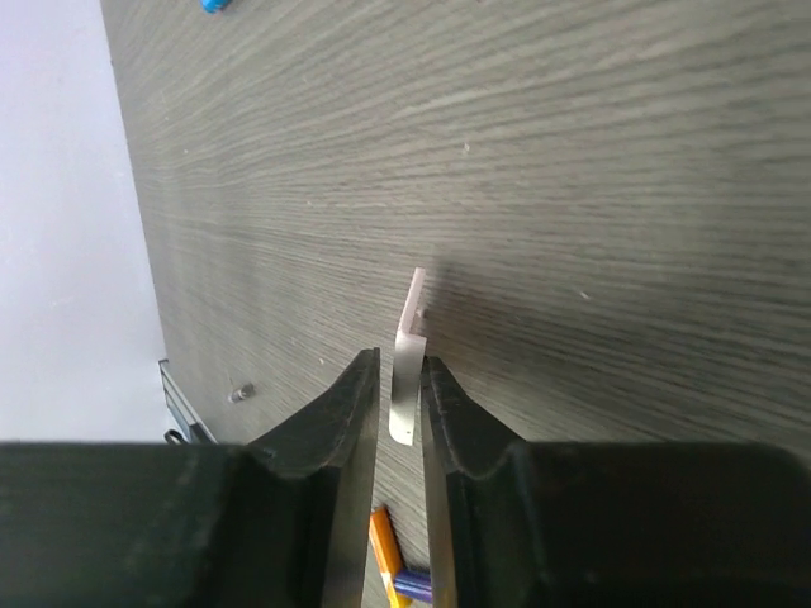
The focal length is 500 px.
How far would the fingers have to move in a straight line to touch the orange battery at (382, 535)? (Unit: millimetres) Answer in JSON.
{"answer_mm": 107}
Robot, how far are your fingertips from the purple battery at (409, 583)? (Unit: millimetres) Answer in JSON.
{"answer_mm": 109}
